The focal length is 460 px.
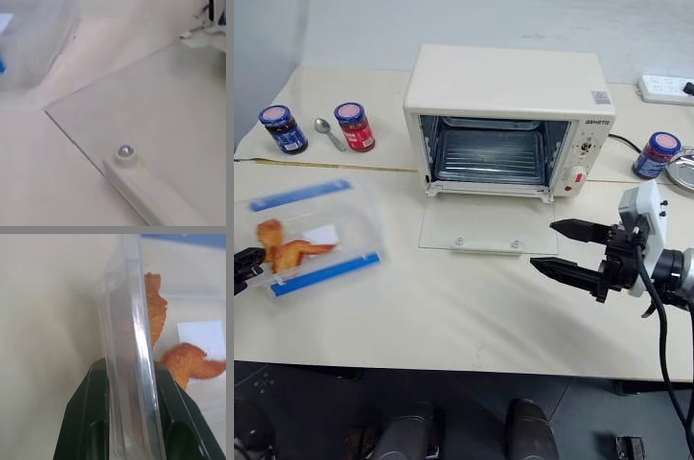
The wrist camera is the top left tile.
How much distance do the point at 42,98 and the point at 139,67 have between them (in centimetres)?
8.6

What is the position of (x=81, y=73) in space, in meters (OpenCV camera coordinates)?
(-0.028, -0.033, 0.406)

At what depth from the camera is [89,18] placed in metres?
0.48

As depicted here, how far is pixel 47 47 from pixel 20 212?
0.658 feet

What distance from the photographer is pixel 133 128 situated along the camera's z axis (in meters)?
0.34

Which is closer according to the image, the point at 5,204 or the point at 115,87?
the point at 5,204

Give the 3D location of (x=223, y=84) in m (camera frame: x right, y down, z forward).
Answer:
(0.081, -0.020, 0.358)

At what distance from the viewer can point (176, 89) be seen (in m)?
0.36

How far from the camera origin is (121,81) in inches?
15.22

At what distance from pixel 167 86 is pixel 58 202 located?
132 mm

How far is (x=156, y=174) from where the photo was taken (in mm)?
298

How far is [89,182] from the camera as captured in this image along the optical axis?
303 millimetres

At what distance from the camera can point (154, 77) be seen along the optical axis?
0.38 meters

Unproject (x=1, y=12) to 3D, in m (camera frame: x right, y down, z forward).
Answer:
(-0.123, -0.110, 0.512)

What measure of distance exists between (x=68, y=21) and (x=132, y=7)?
6.6cm

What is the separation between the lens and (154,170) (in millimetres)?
301

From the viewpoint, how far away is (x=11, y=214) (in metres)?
0.29

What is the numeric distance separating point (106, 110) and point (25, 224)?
0.383 ft

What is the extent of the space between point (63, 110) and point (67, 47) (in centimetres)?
9.7

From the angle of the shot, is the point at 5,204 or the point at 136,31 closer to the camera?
the point at 5,204
